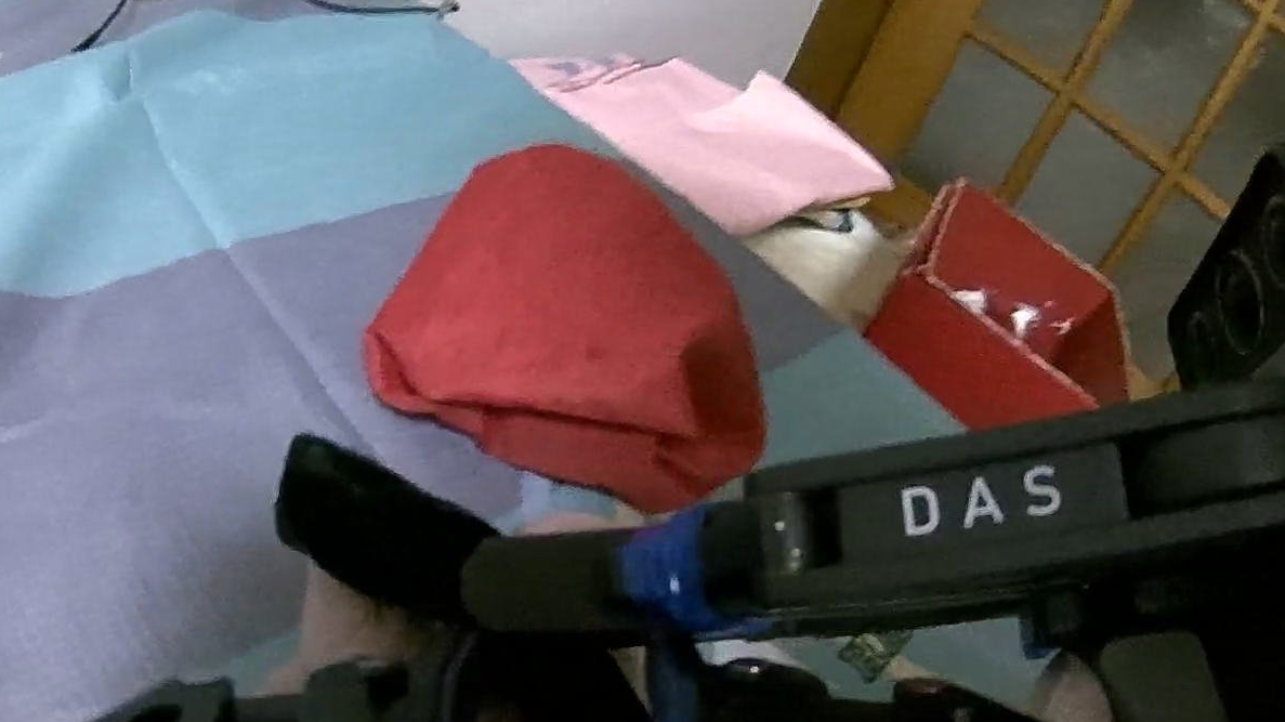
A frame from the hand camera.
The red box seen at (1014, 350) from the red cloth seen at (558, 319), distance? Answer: Just about 341 mm.
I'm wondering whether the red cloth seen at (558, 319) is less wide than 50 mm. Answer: Nope.
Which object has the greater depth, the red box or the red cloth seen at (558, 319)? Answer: The red box, I'd say.
